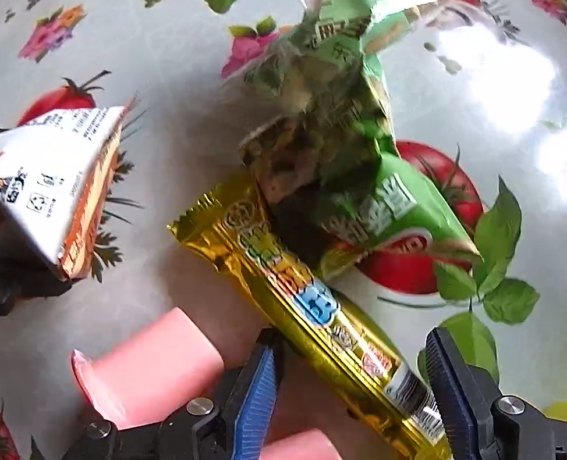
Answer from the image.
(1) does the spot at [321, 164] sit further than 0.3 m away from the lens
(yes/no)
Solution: No
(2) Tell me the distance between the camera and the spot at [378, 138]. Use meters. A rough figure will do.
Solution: 0.10
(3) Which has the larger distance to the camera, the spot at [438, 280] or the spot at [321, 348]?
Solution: spot at [438, 280]
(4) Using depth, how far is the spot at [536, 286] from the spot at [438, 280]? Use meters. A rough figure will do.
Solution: 0.05
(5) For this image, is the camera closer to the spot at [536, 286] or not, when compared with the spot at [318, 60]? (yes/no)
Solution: No
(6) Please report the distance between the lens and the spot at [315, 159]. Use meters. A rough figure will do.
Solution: 0.11
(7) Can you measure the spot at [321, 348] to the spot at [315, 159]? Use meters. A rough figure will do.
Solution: 0.06
